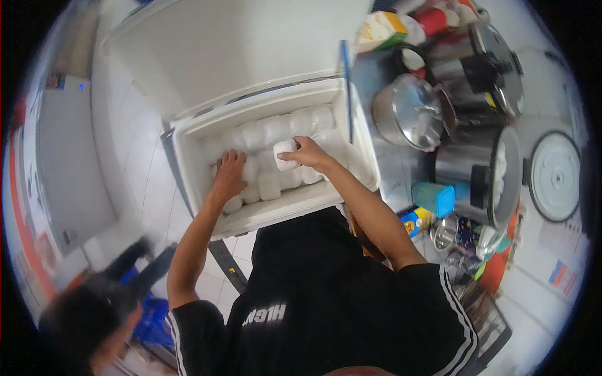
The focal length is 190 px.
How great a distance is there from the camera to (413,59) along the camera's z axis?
48.3 cm

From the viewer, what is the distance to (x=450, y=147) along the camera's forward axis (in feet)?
1.732

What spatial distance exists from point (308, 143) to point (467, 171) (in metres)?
0.590

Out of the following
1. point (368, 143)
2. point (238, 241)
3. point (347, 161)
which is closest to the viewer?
point (368, 143)

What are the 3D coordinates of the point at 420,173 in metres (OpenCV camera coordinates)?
(0.473, -0.068, 0.643)

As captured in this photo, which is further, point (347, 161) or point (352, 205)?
point (347, 161)

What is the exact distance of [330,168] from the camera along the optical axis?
16.53 inches

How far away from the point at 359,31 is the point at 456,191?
590 mm

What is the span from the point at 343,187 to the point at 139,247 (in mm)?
1828

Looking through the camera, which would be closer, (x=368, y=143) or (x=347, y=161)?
(x=368, y=143)

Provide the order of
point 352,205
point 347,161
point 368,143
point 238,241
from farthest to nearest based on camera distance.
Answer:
point 238,241 → point 347,161 → point 368,143 → point 352,205

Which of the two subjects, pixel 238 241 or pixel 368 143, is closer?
pixel 368 143

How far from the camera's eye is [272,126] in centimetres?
55.0

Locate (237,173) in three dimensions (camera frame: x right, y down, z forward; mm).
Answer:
(-163, -46, 493)

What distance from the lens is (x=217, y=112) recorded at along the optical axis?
16.48 inches

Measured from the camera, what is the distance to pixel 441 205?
496 mm

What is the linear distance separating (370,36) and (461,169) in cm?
54.5

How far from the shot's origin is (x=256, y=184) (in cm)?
58.5

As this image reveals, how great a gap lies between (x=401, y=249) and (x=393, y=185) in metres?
0.355

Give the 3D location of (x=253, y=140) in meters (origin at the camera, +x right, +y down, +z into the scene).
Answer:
(-0.136, -0.150, 0.553)

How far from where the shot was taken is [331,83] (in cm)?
44.1

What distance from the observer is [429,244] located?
0.707 m

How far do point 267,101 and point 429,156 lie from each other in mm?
629
